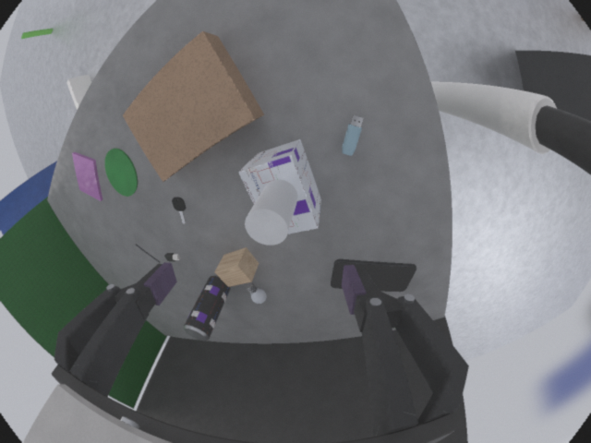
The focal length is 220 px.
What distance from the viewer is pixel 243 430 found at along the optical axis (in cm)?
39.4

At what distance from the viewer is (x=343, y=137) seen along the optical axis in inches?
9.56

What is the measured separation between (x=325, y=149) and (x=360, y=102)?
7.2 centimetres

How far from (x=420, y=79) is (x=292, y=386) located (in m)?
0.698

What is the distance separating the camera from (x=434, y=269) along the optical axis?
1.109 feet

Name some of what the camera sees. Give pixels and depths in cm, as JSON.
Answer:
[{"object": "box", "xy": [291, 173], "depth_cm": 20.8}, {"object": "cylinder", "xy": [272, 213], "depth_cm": 16.8}, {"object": "key", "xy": [179, 207], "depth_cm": 33.8}, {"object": "block", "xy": [237, 268], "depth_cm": 33.5}, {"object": "USB stick", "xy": [352, 136], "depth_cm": 23.1}, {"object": "bulb", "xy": [256, 293], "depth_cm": 40.7}]

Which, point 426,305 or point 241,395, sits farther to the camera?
point 241,395

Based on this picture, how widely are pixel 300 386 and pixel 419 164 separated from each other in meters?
0.584

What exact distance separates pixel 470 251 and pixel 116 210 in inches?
78.02

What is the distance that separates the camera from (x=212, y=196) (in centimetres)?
31.9

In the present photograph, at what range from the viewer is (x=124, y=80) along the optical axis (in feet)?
0.716

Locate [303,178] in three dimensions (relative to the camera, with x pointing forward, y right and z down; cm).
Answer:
(22.3, 0.8, -4.4)

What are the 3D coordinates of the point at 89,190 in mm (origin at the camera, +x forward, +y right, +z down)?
(351, -490, -73)

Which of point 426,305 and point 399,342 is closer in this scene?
point 426,305

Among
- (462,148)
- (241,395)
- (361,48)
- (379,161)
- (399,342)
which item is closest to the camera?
(361,48)

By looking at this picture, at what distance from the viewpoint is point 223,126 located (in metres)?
0.218

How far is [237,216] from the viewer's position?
334 millimetres

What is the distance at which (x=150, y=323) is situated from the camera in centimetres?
75.8
